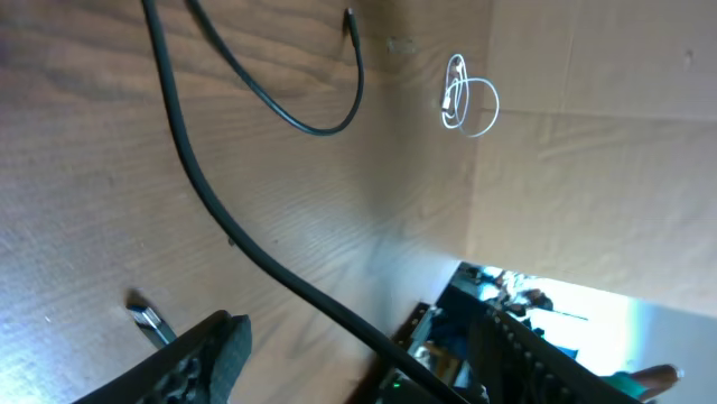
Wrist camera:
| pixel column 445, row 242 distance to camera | 77.4 cm |
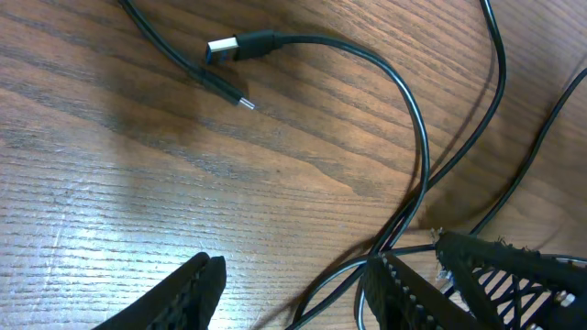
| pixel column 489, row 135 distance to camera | 22.0 cm |
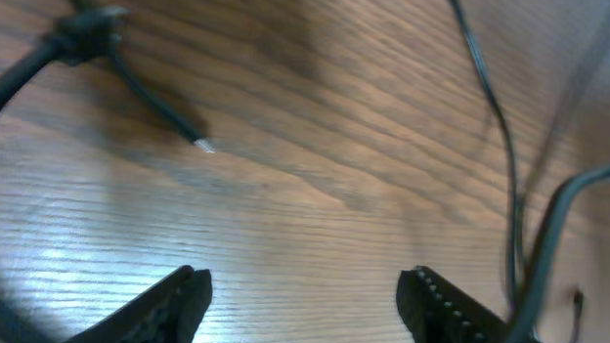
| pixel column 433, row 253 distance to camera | 22.3 cm |
